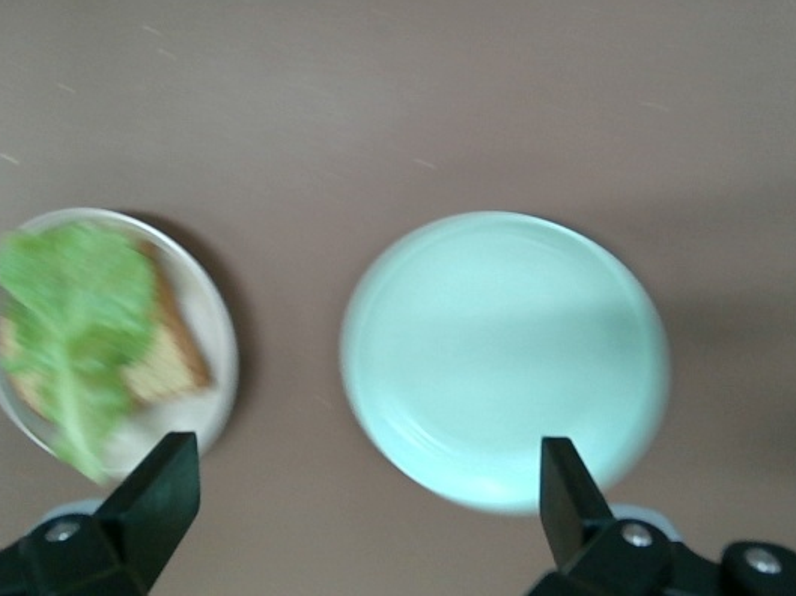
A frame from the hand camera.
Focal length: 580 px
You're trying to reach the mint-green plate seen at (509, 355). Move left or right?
right
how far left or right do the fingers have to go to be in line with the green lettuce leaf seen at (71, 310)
left: 8.7 inches
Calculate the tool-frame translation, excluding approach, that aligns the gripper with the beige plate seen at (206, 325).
left: 5.3 inches, down: 1.3 inches
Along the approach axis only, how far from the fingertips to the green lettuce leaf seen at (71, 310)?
9.2 inches
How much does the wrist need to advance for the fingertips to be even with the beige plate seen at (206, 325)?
9.9 inches
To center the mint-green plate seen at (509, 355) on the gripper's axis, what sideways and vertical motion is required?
right: 3.1 inches, down: 1.8 inches
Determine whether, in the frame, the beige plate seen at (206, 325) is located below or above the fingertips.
above
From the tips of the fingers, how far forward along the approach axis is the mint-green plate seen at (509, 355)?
8.8 inches
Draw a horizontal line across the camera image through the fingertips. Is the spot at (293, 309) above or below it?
above
